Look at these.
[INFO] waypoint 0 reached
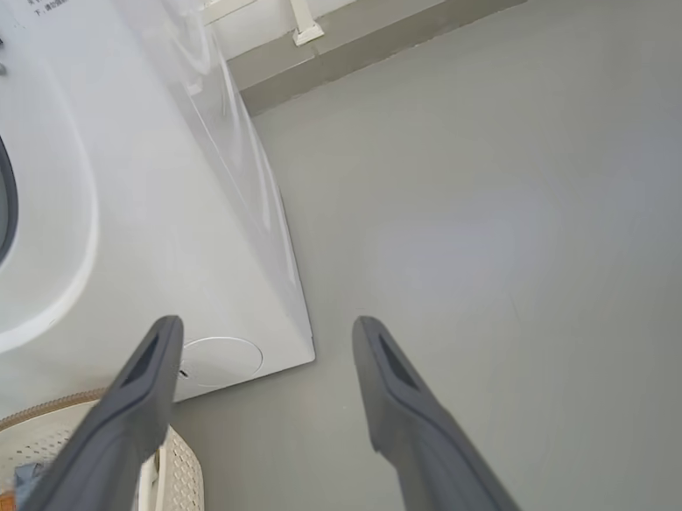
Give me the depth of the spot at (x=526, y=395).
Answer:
17.1 inches.
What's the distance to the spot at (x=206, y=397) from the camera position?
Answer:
20.2 inches.
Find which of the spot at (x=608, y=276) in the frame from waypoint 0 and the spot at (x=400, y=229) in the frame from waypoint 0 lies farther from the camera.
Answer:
The spot at (x=400, y=229) in the frame from waypoint 0.
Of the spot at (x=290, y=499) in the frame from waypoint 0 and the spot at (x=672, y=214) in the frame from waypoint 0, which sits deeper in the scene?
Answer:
The spot at (x=672, y=214) in the frame from waypoint 0.
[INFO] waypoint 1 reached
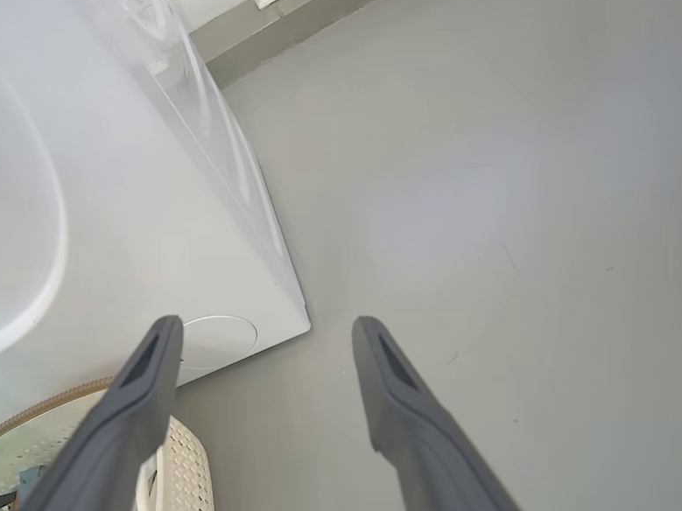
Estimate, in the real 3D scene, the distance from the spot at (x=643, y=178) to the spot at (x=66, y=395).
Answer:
24.6 inches.
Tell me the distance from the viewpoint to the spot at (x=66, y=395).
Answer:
15.7 inches.
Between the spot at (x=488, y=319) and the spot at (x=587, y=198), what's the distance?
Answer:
6.7 inches.
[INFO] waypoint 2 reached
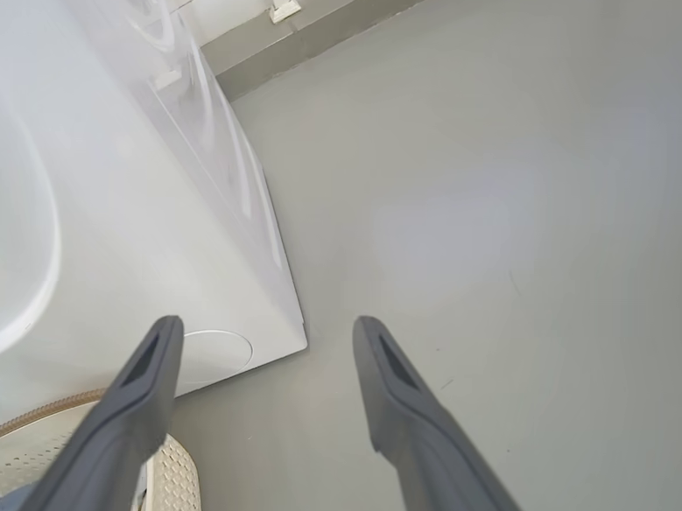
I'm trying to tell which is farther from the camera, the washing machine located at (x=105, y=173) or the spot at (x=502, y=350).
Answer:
The spot at (x=502, y=350).
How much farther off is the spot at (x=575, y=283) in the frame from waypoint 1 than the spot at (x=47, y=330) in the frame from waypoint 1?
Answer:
3.3 inches.
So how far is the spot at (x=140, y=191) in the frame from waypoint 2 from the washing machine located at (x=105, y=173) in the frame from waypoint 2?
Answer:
1.0 inches.
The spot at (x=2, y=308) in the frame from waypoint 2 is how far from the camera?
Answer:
13.4 inches.
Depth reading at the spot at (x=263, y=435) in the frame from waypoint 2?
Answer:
17.5 inches.
